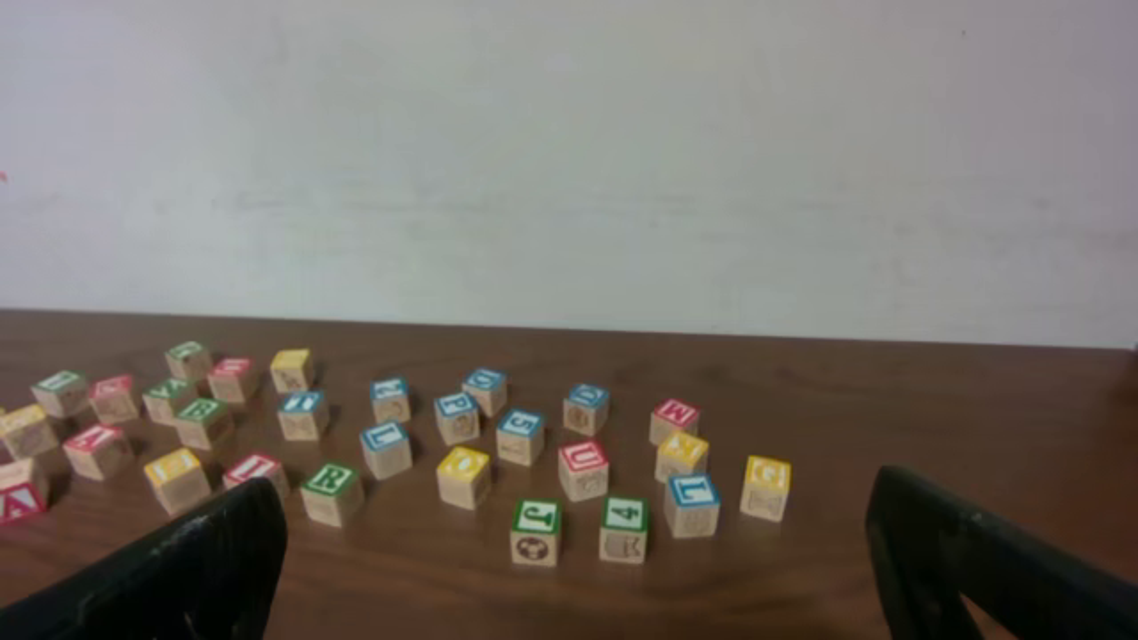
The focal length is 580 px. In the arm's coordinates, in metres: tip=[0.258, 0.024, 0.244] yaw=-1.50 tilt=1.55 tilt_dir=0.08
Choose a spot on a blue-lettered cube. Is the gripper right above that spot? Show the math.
Blue-lettered cube: pixel (384, 438)
Going straight down, the gripper lands: below the picture
Gap right in the picture ≈ -0.147 m
Gap up in the picture ≈ 0.295 m
Picture right, in the arm's axes = (cos(yaw), sin(yaw)) = (cos(-1.50), sin(-1.50)) = (0.071, -0.997)
Picture up, in the arm's axes = (-sin(yaw), cos(yaw)) = (0.997, 0.071)
Move = gap right * picture right + gap up * picture up = -0.147 * (0.071, -0.997) + 0.295 * (0.997, 0.071) = (0.284, 0.168) m
New position = tip + move = (0.258, 0.024) + (0.284, 0.168) = (0.542, 0.192) m
Length of the move = sqrt(0.284^2 + 0.168^2) = 0.330 m
Lined up (within 0.02 m)? 0.330 >= 0.02, so no
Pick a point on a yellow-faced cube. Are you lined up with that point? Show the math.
Yellow-faced cube: pixel (769, 472)
Going straight down, the gripper lands: below the picture
Gap right in the picture ≈ 0.143 m
Gap up in the picture ≈ 0.259 m
Picture right, in the arm's axes = (cos(yaw), sin(yaw)) = (cos(-1.50), sin(-1.50)) = (0.071, -0.997)
Picture up, in the arm's axes = (-sin(yaw), cos(yaw)) = (0.997, 0.071)
Move = gap right * picture right + gap up * picture up = 0.143 * (0.071, -0.997) + 0.259 * (0.997, 0.071) = (0.268, -0.124) m
New position = tip + move = (0.258, 0.024) + (0.268, -0.124) = (0.526, -0.100) m
Length of the move = sqrt(0.268^2 + (-0.124)^2) = 0.295 m
Lined up (within 0.02 m)? 0.295 >= 0.02, so no
